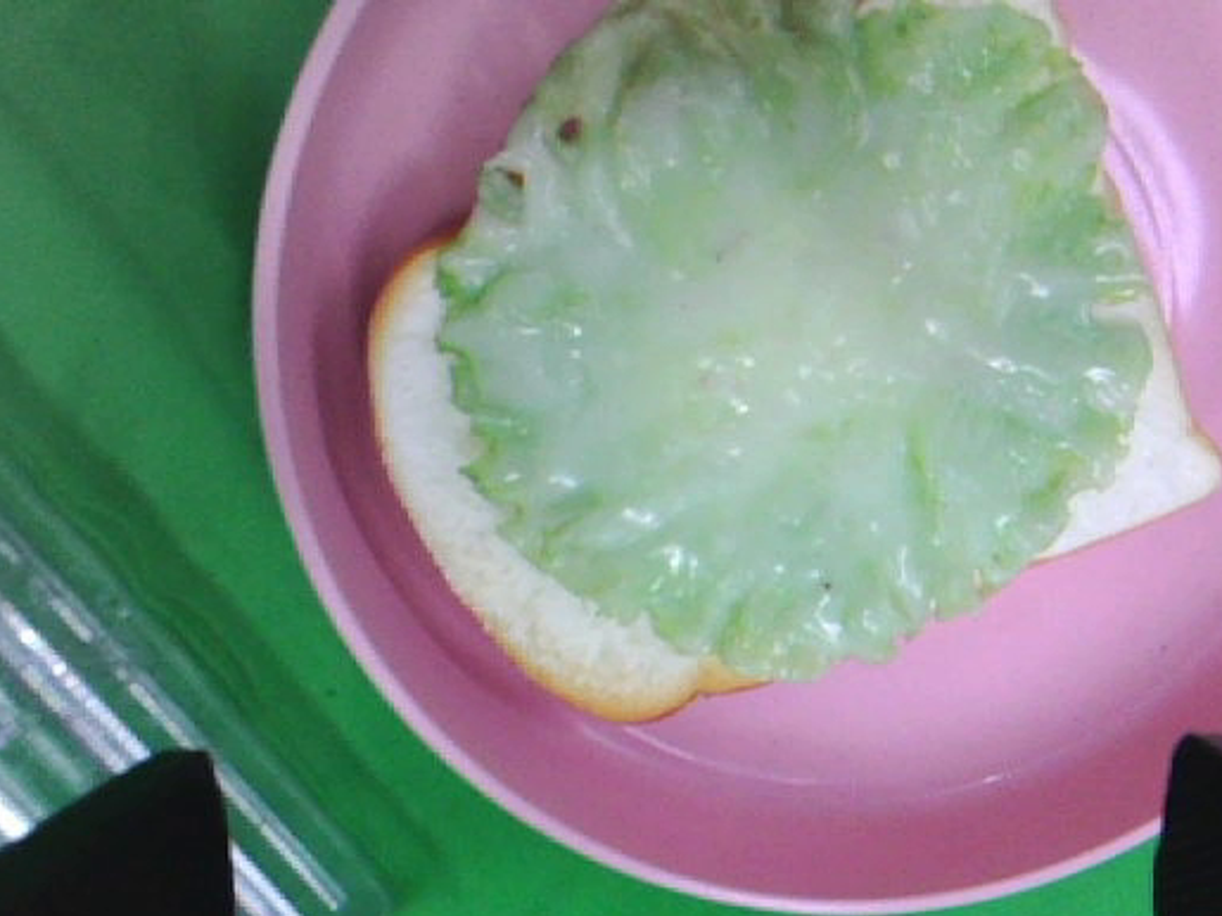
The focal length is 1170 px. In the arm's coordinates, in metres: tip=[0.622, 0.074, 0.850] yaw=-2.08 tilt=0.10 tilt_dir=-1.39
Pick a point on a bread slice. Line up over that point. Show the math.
Bread slice: at (615, 670)
Going straight down, the gripper lands at: (645, 547)
Error right in the picture ≈ -0.005 m
Error up in the picture ≈ -0.024 m
Picture right, in the arm's axes = (cos(yaw), sin(yaw)) = (cos(-2.08), sin(-2.08)) = (-0.487, -0.873)
Picture up, in the arm's axes = (-sin(yaw), cos(yaw)) = (0.873, -0.487)
Move = error right * picture right + error up * picture up = -0.005 * (-0.487, -0.873) + (-0.024) * (0.873, -0.487) = (-0.019, 0.016) m
Target = tip + move = (0.622, 0.074) + (-0.019, 0.016) = (0.603, 0.090) m
Length of the move = sqrt((-0.019)^2 + 0.016^2) = 0.025 m
Already lined up (within 0.02 m)? 0.025 >= 0.02, so no
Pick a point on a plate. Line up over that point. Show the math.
Plate: at (985, 765)
Going straight down, the gripper lands at: (645, 547)
Error right in the picture ≈ 0.072 m
Error up in the picture ≈ -0.053 m
Picture right, in the arm's axes = (cos(yaw), sin(yaw)) = (cos(-2.08), sin(-2.08)) = (-0.487, -0.873)
Picture up, in the arm's axes = (-sin(yaw), cos(yaw)) = (0.873, -0.487)
Move = error right * picture right + error up * picture up = 0.072 * (-0.487, -0.873) + (-0.053) * (0.873, -0.487) = (-0.081, -0.037) m
Target = tip + move = (0.622, 0.074) + (-0.081, -0.037) = (0.541, 0.037) m
Length of the move = sqrt((-0.081)^2 + (-0.037)^2) = 0.089 m
Already lined up (within 0.02 m)? 0.089 >= 0.02, so no
